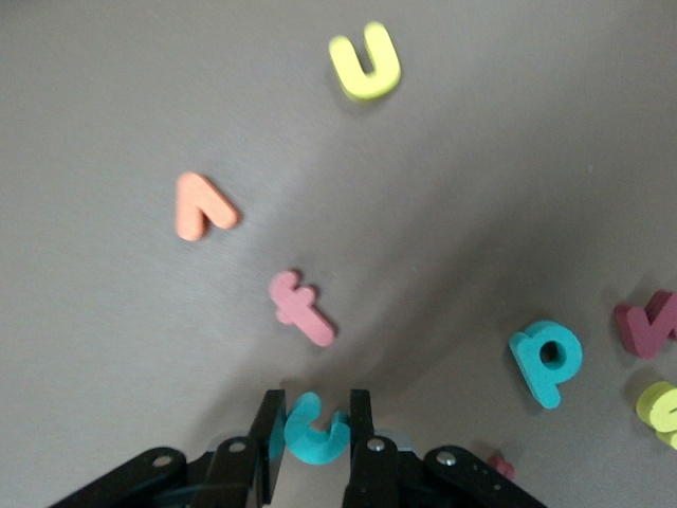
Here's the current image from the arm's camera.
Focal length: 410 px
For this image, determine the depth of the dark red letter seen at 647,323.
about 16.1 cm
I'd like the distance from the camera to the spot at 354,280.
about 16.6 cm
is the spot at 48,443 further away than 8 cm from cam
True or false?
true
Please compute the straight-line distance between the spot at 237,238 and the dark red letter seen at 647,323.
about 16.7 cm
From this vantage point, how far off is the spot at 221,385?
about 16.8 cm
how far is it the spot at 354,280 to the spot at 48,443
about 14.4 cm
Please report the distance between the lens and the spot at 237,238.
about 16.5 cm
